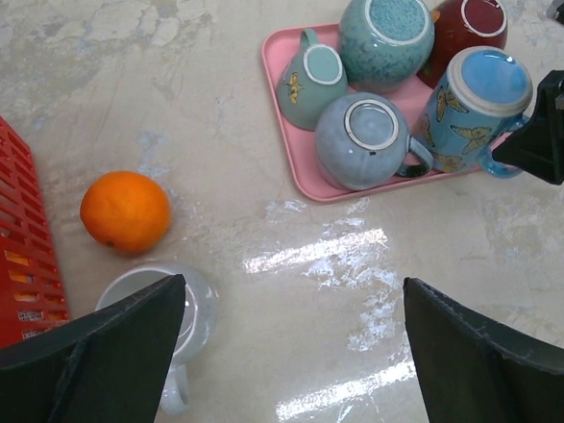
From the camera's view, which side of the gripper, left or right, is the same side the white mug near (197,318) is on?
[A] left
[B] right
[A] left

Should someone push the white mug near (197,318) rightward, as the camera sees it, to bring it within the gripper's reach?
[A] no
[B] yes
[B] yes

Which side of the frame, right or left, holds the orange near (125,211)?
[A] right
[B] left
[B] left

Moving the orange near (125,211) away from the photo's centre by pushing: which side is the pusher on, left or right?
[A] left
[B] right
[B] right

